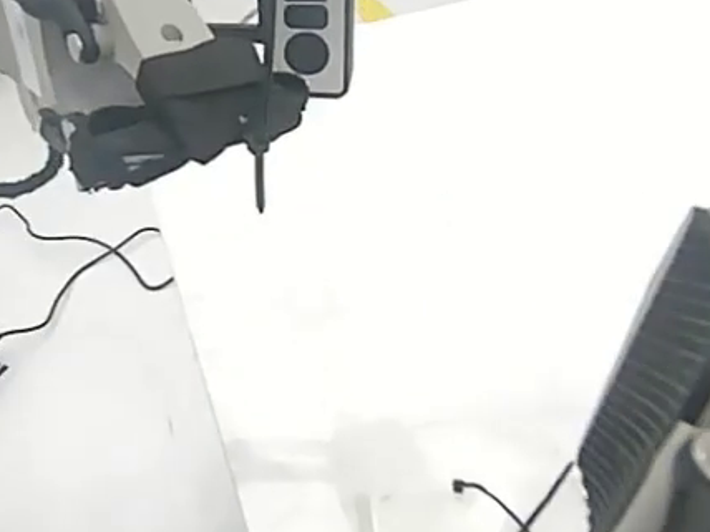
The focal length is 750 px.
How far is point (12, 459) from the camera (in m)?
1.18
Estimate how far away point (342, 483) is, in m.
0.32
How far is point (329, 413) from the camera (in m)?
0.35
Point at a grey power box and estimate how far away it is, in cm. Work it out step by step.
Location: (309, 25)
Opposite edges: (268, 6), (356, 8)
Size in the image = √((356 - 268)² + (8 - 6)²) = 88 px
Actual size ≈ 3.4 cm
Distance from the camera = focal length · actual size / size in the image = 750 · 3.4 / 88 = 29.0 cm
